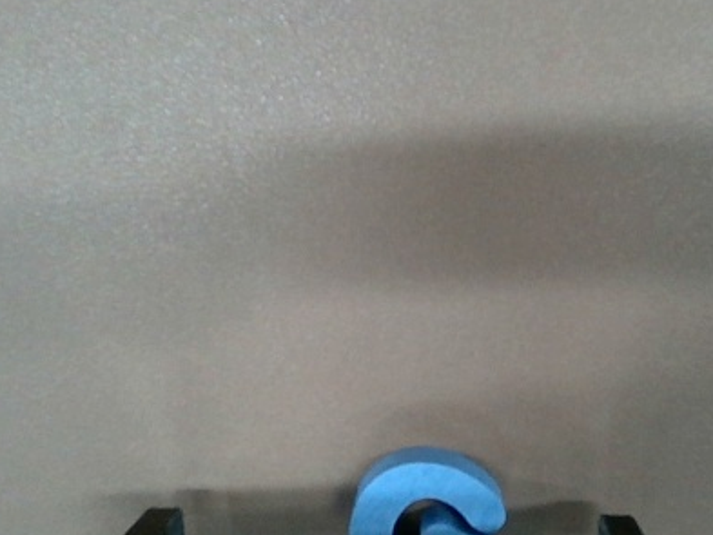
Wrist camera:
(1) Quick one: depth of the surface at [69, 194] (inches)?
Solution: 5.8 inches
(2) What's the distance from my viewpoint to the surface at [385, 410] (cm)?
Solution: 14.6 centimetres
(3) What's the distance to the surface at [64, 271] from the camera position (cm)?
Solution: 14.9 centimetres
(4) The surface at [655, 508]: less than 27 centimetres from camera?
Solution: yes
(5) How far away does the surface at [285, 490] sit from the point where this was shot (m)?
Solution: 0.151 metres
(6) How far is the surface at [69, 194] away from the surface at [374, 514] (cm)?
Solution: 8.8 centimetres
